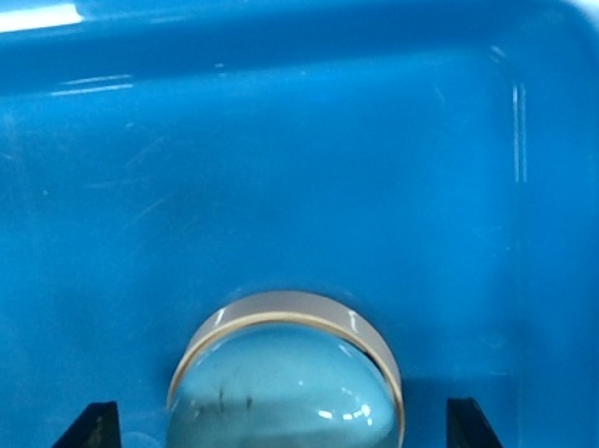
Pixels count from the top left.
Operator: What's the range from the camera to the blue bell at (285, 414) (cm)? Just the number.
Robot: 12.5
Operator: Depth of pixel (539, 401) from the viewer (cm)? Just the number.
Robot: 14.7
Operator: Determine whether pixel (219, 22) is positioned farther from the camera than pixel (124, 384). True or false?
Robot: false
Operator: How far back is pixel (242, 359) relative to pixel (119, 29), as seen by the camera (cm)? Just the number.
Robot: 2.0
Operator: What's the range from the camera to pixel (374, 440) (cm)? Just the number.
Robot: 13.0
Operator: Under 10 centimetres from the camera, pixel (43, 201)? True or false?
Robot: false
